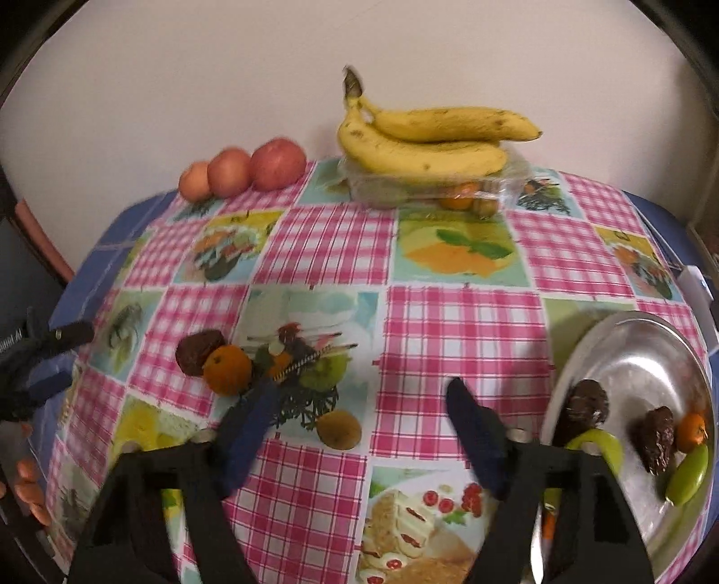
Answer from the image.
> Between the surface at x=306, y=296 and the surface at x=226, y=160, which is at greater depth? Use a full sentence.
In terms of distance to the camera, between the surface at x=306, y=296 and the surface at x=226, y=160 the larger belongs to the surface at x=226, y=160.
> does the surface at x=450, y=528 sit further than 6 cm away from the lens
Yes
> How far is the surface at x=559, y=225 to the surface at x=226, y=160? Use a full sentence.
A straight line from the surface at x=559, y=225 to the surface at x=226, y=160 would be 42.5 cm long.
> Guess how far the surface at x=339, y=81 is from the lens. Tell me briefly.
The surface at x=339, y=81 sits 27.7 cm from the camera.
> How far into the scene is the surface at x=559, y=225, counting from the camera? Use a full sentence.
The range from the camera to the surface at x=559, y=225 is 23.2 cm.
